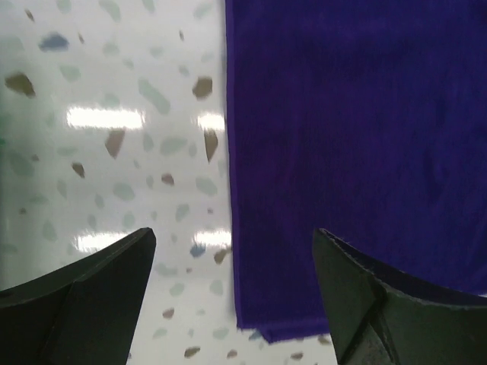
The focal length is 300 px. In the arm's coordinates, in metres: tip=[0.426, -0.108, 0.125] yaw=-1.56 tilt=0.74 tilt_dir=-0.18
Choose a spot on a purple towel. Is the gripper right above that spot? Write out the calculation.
Purple towel: pixel (358, 96)
Spot straight below the gripper: (215, 199)
Error right in the image ~ 0.127 m
Error up in the image ~ 0.091 m
Image right, in the arm's axes = (cos(yaw), sin(yaw)) = (cos(-1.56), sin(-1.56)) = (0.011, -1.000)
Image up, in the arm's axes = (-sin(yaw), cos(yaw)) = (1.000, 0.011)
Move = error right * image right + error up * image up = 0.127 * (0.011, -1.000) + 0.091 * (1.000, 0.011) = (0.092, -0.126) m
Goal = tip + move = (0.426, -0.108) + (0.092, -0.126) = (0.518, -0.234) m
Distance to move = sqrt(0.092**2 + (-0.126)**2) = 0.156 m
Lined up (within 0.02 m)? 0.156 >= 0.02, so no
